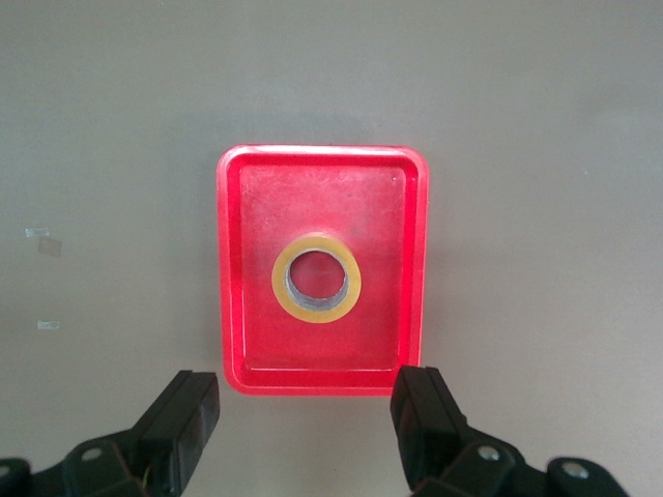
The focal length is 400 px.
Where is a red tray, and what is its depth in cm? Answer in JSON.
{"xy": [323, 223], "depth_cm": 53.4}
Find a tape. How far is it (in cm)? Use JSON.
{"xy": [312, 310], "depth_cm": 50.7}
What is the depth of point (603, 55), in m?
0.50
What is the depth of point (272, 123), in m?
0.51
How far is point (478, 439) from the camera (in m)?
0.12
